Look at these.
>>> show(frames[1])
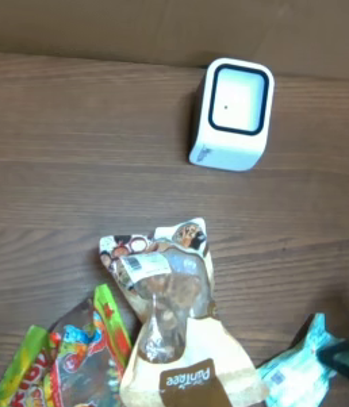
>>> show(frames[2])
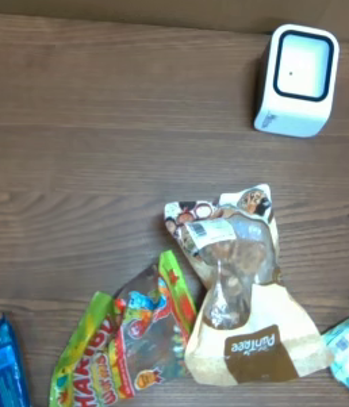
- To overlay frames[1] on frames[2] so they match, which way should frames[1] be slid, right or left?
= right
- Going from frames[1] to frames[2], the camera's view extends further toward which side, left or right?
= left
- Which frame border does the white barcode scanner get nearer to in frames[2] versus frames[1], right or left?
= right
